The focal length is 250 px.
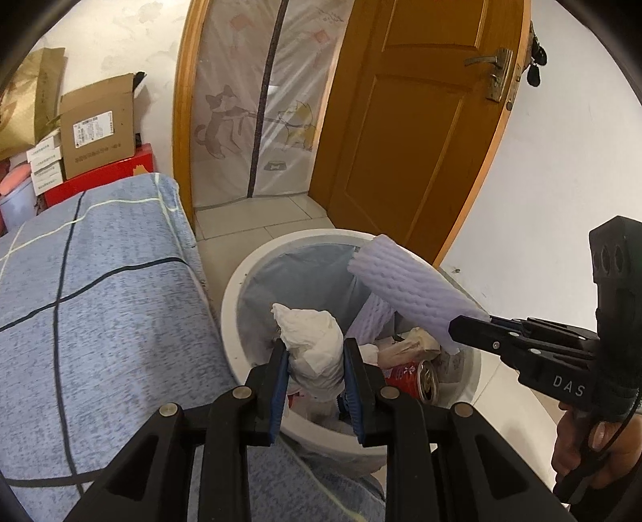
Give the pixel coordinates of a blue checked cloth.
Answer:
[100,301]

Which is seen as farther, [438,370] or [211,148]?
[211,148]

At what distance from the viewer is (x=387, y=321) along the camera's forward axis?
0.930 ft

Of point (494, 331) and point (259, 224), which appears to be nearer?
point (494, 331)

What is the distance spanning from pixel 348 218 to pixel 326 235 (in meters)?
0.920

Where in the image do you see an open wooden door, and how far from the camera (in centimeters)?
(409, 132), 68.8 centimeters

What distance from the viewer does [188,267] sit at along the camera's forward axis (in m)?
0.212

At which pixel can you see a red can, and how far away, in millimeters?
(413, 379), 186 millimeters

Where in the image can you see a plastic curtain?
(257,100)

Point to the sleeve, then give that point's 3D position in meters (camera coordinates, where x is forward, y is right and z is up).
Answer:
(409, 293), at (0.169, 0.065, -0.009)

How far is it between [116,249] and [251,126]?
113.2 centimetres

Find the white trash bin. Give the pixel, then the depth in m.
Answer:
(237,281), 0.201 m

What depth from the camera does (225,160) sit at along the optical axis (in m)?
1.102

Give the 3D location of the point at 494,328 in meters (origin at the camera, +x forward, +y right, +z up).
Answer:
(0.125, 0.112, -0.030)

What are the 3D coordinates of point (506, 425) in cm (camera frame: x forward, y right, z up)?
(60.7, 71.3, -54.6)

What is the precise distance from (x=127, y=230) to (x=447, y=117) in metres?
0.782

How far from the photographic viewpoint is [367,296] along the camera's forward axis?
0.315 m

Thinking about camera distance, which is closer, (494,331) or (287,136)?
(494,331)

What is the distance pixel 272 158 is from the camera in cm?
124.1

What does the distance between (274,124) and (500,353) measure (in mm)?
1346

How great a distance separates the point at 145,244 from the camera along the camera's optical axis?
210 millimetres

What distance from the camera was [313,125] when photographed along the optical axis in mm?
1208

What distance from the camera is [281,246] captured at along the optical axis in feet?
0.824
